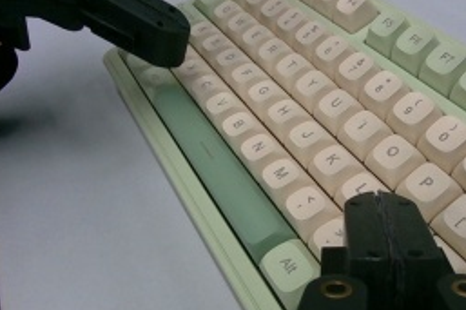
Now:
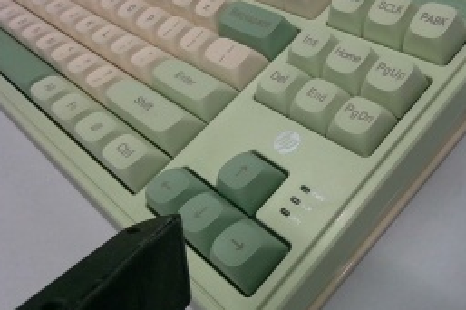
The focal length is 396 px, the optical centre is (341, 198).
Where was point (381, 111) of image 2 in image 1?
out of view
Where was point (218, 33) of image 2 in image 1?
out of view
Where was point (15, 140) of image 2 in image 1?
[209, 281]
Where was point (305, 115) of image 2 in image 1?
out of view
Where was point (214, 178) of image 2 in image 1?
out of view
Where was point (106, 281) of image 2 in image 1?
on the gripper
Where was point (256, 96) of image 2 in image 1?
out of view
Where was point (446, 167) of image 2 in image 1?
out of view
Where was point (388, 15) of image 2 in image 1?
out of view
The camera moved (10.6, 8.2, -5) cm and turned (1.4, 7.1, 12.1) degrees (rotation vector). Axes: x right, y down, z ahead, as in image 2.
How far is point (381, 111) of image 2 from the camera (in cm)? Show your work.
In image 1: out of view, so can't triangulate
Estimated depth ≈ 13.0 cm
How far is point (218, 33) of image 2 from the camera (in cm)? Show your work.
In image 1: out of view, so can't triangulate
Estimated depth ≈ 17.2 cm
